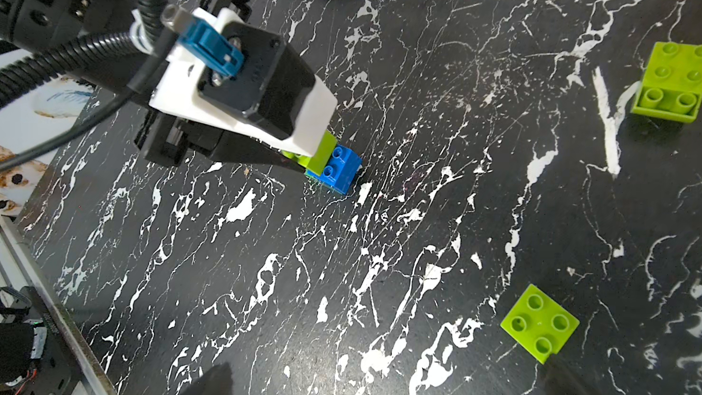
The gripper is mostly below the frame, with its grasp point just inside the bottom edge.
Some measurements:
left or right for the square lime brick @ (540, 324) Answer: Measured against the claw, the square lime brick @ (540, 324) lies right.
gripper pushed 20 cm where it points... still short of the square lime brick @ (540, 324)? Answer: no
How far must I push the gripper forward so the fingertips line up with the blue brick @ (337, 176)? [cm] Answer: The forward distance from the fingertips along the tool axis to the blue brick @ (337, 176) is 18 cm.
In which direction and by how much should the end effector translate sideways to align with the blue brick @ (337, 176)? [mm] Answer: Measured sideways from the fingers, the position of the blue brick @ (337, 176) is 44 mm to the left.
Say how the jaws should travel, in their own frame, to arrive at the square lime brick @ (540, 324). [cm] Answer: In the gripper's own frame, the offset from the fingertips to the square lime brick @ (540, 324) is 9 cm to the right, 6 cm down and 8 cm forward.
